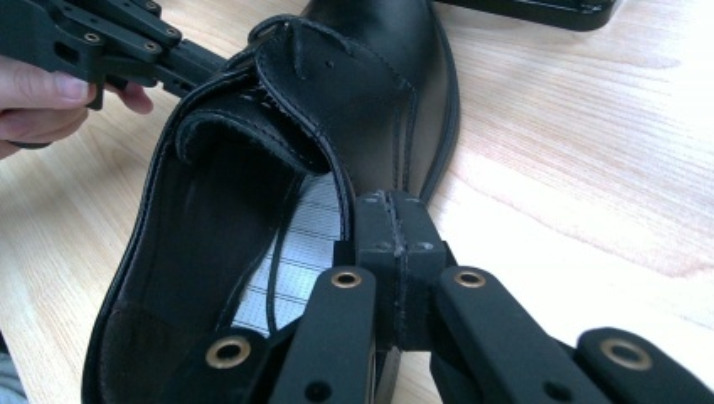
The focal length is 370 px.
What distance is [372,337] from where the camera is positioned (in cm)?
6.1

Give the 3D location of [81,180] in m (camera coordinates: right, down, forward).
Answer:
(-0.211, -0.016, 0.279)

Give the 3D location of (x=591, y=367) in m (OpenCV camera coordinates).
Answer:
(0.035, 0.025, 0.054)

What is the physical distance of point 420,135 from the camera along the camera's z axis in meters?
0.176

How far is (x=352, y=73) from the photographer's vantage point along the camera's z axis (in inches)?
5.38

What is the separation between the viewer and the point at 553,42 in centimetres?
21.3

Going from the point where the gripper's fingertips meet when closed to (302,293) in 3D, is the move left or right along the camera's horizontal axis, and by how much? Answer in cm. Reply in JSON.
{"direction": "left", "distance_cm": 3.6}

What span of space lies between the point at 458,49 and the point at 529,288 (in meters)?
0.153

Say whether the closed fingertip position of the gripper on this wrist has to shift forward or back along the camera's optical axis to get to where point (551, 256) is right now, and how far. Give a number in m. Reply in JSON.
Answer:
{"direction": "forward", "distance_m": 0.049}

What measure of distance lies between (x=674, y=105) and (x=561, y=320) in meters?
0.122

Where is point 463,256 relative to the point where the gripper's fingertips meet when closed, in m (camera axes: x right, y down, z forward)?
(0.042, 0.019, 0.060)

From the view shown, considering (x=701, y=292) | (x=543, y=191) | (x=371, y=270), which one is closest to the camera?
(x=371, y=270)

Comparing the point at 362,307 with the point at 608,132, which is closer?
the point at 362,307

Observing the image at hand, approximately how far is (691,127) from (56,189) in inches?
16.03

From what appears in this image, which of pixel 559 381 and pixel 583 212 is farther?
pixel 583 212

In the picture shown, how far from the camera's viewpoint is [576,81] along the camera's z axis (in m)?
0.197

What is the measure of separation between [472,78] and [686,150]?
10.9cm

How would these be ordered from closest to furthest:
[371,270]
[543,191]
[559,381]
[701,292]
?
[559,381], [371,270], [701,292], [543,191]

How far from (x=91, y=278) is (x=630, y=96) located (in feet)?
1.077

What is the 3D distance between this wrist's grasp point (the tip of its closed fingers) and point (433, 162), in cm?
8.5

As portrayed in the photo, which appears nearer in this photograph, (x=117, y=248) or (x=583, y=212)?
(x=583, y=212)

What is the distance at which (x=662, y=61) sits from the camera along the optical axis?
0.189 m

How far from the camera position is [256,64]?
0.095m

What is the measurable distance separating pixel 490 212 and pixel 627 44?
125mm

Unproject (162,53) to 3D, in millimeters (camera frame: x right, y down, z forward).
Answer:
(-93, -71, 174)

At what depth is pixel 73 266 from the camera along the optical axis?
0.791 feet

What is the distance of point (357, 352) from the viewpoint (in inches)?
2.12
